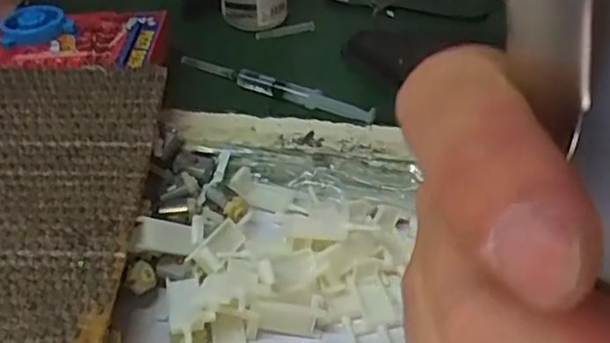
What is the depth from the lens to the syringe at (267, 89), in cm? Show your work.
Edges: (181, 61), (375, 116)
True size across the line of sight ≈ 16.1 cm
Size in pixels = √((375 − 181)² + (116 − 61)²) = 202 px
Focal length ≈ 650 px
Depth = focal length × true size ÷ size in pixels = 650 × 16.1 ÷ 202 = 51.8 cm
